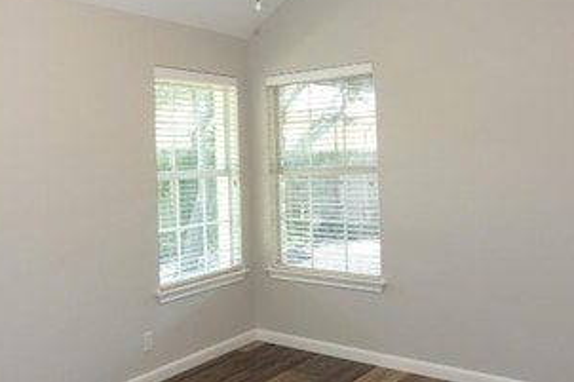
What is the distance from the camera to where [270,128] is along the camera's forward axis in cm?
454

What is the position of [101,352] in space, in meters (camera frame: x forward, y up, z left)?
(3.46, -0.94, 1.10)

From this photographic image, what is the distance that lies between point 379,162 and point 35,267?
225 centimetres

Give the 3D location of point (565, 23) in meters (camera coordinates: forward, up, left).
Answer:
(3.34, 0.92, -1.50)

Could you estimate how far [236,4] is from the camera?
406 centimetres

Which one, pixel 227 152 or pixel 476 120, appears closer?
pixel 476 120

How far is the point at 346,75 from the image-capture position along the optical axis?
4097 mm

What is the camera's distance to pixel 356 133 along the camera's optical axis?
415cm

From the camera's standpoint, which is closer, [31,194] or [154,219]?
[31,194]

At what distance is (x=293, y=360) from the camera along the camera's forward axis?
4.28 m

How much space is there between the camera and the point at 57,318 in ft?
10.5

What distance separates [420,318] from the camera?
3.98 m

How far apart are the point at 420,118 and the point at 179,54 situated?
165 centimetres

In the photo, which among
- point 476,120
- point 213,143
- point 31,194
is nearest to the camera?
point 31,194

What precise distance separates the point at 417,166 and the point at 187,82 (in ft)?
5.36

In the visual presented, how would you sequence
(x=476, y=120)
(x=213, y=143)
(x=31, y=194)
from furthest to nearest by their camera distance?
(x=213, y=143)
(x=476, y=120)
(x=31, y=194)

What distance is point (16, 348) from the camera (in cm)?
299

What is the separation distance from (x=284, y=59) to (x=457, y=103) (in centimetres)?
131

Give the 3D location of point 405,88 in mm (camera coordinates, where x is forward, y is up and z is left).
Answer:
(3873, 673, -751)

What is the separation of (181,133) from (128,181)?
619mm

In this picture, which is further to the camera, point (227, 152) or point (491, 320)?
point (227, 152)

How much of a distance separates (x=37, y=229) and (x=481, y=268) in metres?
2.58

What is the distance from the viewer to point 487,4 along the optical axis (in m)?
3.56
